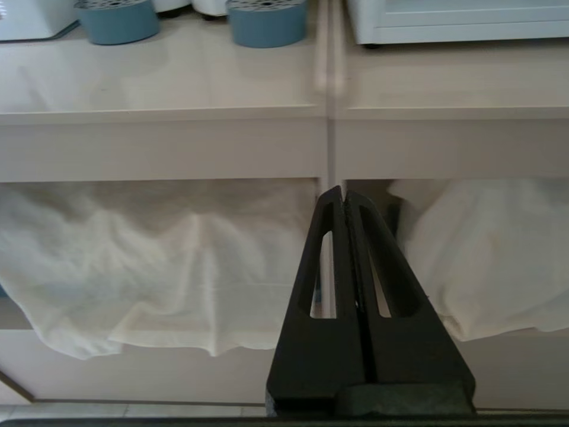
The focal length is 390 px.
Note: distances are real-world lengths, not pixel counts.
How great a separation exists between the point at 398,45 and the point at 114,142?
400 mm

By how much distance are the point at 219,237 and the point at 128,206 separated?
7.44 inches

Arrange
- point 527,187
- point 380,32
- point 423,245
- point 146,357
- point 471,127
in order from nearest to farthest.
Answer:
1. point 471,127
2. point 380,32
3. point 527,187
4. point 423,245
5. point 146,357

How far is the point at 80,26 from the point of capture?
0.711m

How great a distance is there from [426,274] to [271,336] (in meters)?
0.322

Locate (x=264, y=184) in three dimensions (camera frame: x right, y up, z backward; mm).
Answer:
(-38, 57, -761)

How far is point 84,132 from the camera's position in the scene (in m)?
0.478

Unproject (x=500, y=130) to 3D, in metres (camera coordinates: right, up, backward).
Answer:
(0.244, 0.094, -0.420)

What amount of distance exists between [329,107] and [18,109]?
36.8 cm

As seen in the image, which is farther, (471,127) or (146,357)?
(146,357)

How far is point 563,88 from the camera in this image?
1.381 ft

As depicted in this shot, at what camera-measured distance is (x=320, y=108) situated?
0.426m

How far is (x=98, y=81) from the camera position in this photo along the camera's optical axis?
52.2 cm

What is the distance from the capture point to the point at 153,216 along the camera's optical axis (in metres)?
0.748

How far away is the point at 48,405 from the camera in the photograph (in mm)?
1088

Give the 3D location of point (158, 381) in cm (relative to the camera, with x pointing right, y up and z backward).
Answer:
(-30.6, -40.9, -96.0)

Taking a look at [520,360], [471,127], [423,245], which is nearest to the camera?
[471,127]

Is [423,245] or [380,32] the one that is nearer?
[380,32]

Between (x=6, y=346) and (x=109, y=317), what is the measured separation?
26.9cm

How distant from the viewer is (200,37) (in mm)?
623

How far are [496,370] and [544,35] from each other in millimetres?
670

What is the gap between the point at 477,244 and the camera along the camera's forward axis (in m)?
0.673

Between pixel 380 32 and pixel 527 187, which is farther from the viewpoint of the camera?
pixel 527 187
